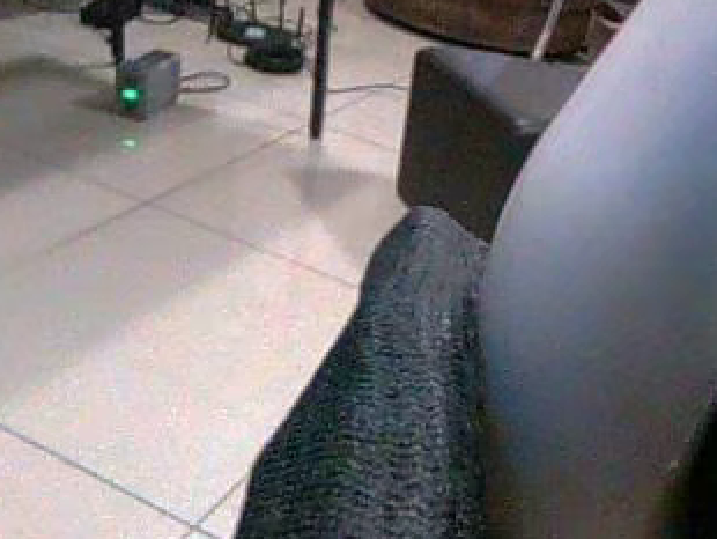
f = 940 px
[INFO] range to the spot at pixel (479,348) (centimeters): 7.6
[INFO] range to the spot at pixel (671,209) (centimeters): 6.2
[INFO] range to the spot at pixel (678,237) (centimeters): 6.2
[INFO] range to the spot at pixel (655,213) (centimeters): 6.2
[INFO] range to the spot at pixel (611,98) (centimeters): 6.8
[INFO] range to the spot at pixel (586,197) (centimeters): 6.7
